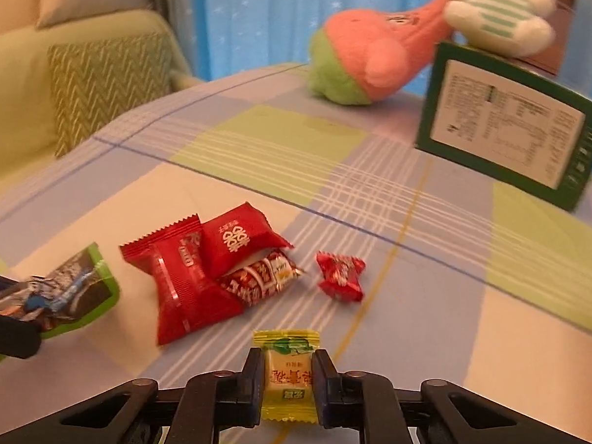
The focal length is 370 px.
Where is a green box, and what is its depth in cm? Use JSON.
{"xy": [514, 142], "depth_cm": 30.7}
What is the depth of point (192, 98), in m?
0.442
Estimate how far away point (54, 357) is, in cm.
17.1
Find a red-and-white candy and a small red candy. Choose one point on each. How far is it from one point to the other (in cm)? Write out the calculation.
Red-and-white candy: at (262, 279), depth ≈ 20.4 cm
Small red candy: at (340, 277), depth ≈ 20.3 cm
Gap across the image ≈ 4.3 cm
Depth gap = 20.4 − 20.3 = 0.1 cm
Straight-line distance = √(gap across the image² + depth gap²) = √(4.3² + 0.1²) = 4.3 cm
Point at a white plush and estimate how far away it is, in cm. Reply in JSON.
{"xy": [500, 0], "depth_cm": 24.8}
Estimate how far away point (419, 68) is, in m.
0.412
